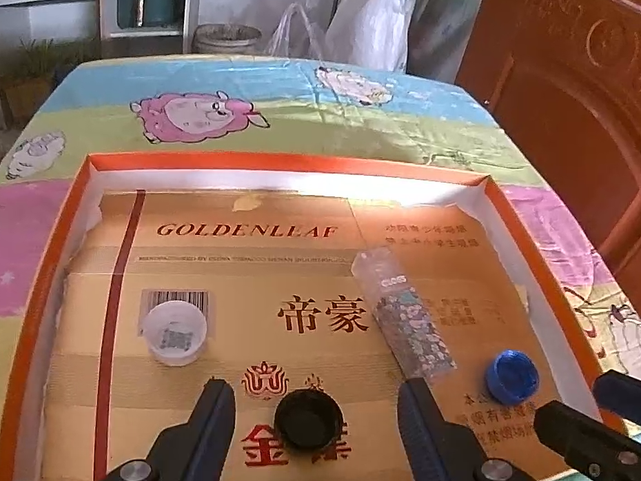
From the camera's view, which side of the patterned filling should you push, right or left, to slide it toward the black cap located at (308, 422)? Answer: Right
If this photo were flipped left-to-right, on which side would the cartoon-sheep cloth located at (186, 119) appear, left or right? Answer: Right
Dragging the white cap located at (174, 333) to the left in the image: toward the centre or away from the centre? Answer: Away from the centre
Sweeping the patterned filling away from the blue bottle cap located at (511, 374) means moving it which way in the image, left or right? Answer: Left
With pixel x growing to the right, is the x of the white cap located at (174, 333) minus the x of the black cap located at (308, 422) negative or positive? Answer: Negative
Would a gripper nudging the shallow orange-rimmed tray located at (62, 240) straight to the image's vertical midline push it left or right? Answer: Right
